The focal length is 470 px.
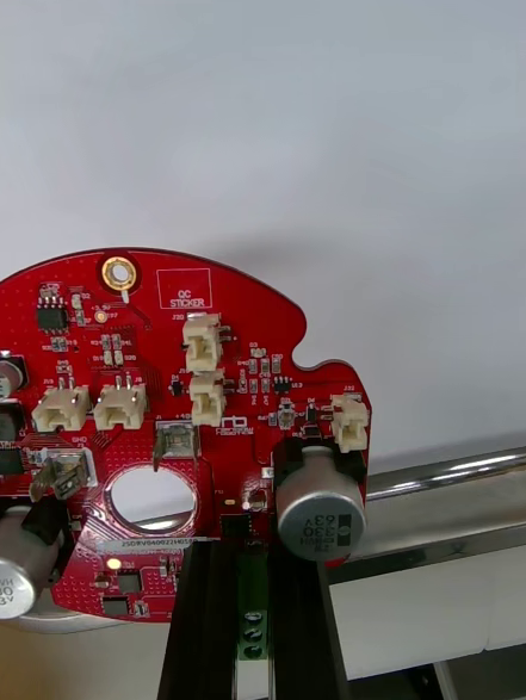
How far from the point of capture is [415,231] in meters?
0.16

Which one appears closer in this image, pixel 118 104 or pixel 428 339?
pixel 118 104

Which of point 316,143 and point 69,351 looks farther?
point 316,143

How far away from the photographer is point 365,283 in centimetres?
16.4

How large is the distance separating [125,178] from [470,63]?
4.36 inches

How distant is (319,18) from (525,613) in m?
0.30

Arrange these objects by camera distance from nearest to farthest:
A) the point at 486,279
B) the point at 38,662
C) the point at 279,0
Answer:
the point at 279,0 < the point at 486,279 < the point at 38,662

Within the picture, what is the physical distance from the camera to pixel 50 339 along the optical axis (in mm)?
88

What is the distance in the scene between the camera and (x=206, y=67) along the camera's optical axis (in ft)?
0.43

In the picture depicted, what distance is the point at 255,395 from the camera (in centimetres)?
9.4

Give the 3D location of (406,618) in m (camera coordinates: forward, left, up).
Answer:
(0.245, -0.074, -0.139)

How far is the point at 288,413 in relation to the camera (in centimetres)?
9.6

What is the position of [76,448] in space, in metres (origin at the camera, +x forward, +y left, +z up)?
(0.096, 0.038, -0.020)

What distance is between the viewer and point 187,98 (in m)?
0.13

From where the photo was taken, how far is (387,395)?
0.18m

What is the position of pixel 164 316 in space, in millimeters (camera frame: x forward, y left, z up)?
(87, 18, 6)

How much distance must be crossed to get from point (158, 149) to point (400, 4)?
3.20 inches

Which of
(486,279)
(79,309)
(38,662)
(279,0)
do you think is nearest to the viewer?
(79,309)

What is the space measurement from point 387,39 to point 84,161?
0.317 ft

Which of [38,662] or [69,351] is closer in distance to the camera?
[69,351]

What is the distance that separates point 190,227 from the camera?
0.15 meters

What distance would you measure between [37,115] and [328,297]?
106mm

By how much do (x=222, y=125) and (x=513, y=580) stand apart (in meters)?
0.26
